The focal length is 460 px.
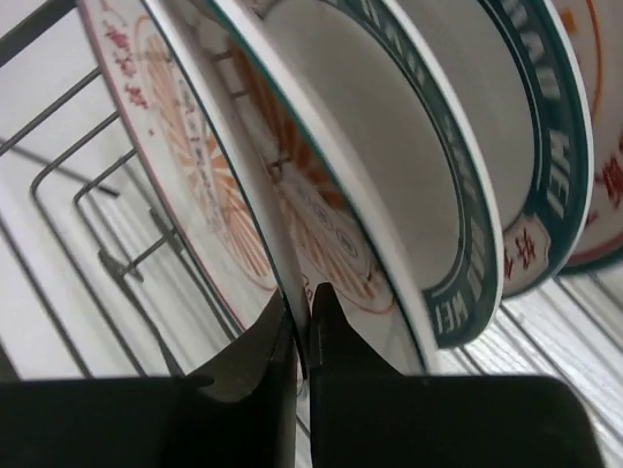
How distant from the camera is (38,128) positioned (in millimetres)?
335

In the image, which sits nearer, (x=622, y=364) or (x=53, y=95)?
(x=622, y=364)

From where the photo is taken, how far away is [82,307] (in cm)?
30.3

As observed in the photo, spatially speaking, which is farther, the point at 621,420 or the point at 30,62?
the point at 30,62

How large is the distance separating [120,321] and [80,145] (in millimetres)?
129

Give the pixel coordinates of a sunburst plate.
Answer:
[326,227]

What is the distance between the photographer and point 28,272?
315 mm

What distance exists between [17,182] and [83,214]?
2.39 inches

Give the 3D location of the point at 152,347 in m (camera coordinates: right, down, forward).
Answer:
(-0.100, 0.072, 0.289)

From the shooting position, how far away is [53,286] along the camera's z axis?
31.0 centimetres

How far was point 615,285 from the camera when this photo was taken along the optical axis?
24.9 cm

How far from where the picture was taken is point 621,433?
0.235m

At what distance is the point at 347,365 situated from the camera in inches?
3.20

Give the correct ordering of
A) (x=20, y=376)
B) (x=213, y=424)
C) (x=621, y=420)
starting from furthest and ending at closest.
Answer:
(x=20, y=376) → (x=621, y=420) → (x=213, y=424)

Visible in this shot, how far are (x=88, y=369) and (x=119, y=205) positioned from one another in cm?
10.8

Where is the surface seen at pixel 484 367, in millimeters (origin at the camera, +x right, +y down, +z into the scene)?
(98, 75, 253)

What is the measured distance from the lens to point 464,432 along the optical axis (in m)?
0.031

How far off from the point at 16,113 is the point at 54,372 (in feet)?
0.628
